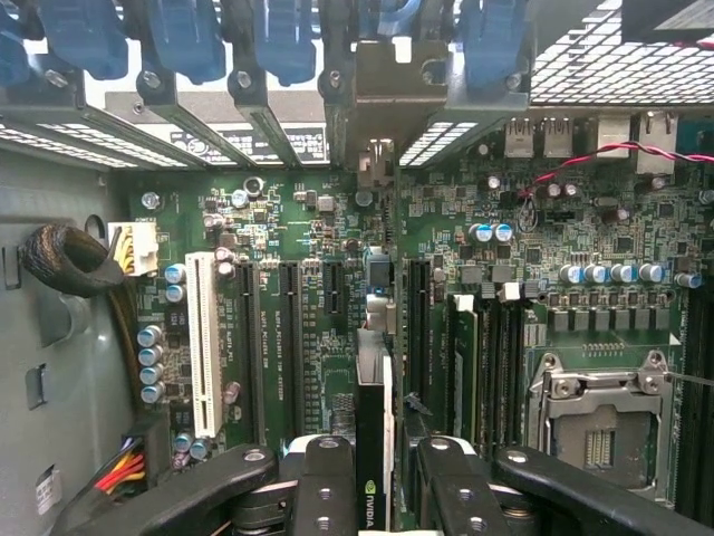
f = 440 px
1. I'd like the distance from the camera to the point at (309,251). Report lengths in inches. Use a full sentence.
Measured from the camera, the point at (309,251) is 8.3 in away.
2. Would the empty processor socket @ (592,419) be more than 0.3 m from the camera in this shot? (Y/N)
N.
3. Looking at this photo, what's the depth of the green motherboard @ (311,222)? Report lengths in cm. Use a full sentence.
In this image, the depth of the green motherboard @ (311,222) is roughly 21.0 cm.
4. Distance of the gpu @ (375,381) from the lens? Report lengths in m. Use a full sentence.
From the lens, the gpu @ (375,381) is about 0.131 m away.
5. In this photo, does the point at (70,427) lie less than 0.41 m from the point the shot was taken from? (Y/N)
Y.
